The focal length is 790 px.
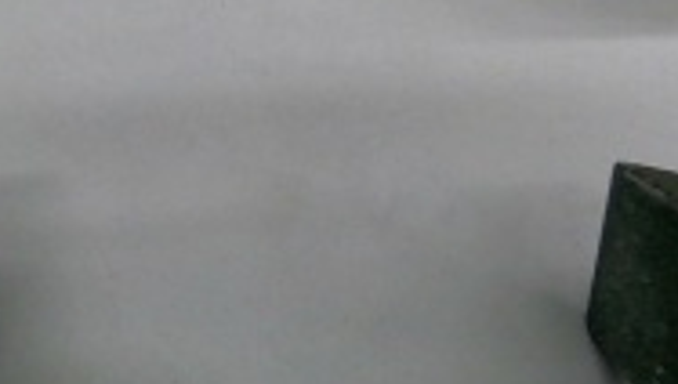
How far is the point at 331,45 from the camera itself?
123 millimetres

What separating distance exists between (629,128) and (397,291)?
0.147 ft

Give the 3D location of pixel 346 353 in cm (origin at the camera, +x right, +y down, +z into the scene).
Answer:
(0.0, 2.0, 10.2)

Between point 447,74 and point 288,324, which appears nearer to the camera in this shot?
point 288,324

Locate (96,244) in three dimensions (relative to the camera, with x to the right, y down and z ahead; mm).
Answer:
(-33, 7, 103)

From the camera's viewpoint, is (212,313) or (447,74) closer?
(212,313)

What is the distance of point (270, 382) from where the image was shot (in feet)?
0.324

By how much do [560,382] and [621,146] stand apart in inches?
1.48

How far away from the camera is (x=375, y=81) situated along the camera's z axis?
4.77 inches

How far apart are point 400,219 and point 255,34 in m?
0.037

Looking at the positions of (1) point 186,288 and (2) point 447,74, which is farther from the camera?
(2) point 447,74

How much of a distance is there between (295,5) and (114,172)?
41mm

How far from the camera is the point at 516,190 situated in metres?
0.116

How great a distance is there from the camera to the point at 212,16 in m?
0.123

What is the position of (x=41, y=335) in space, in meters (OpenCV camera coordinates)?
(-0.038, 0.018, 0.097)

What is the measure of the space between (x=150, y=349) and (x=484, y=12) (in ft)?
0.245

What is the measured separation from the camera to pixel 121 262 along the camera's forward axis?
0.337 feet

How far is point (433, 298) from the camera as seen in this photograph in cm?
10.7

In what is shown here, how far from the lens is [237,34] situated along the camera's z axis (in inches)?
4.80

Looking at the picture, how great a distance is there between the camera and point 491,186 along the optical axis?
0.116m

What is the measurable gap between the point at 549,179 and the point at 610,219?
25 mm
